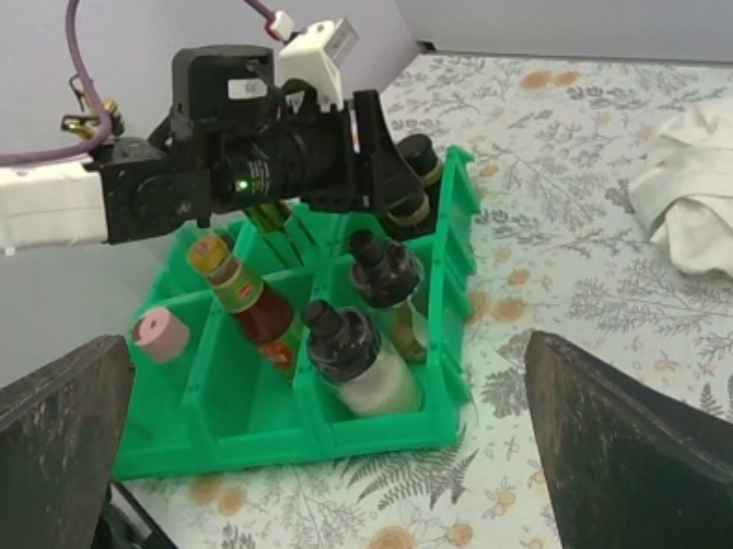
<question>Distance between pixel [383, 286] and pixel [585, 533] please
A) 484 millimeters B) 322 millimeters</question>
<answer>A</answer>
<question>Distance between pixel [581, 394] and pixel [262, 62] please
A) 847 millimeters B) 448 millimeters</question>
<answer>B</answer>
<question>Distance between pixel [719, 421] and pixel [713, 108] please
A) 1247 millimeters B) 618 millimeters C) 2518 millimeters D) 5083 millimeters</question>
<answer>B</answer>
<question>Which is farther away in this picture, pixel [585, 533] or pixel [383, 286]?
A) pixel [383, 286] B) pixel [585, 533]</question>
<answer>A</answer>
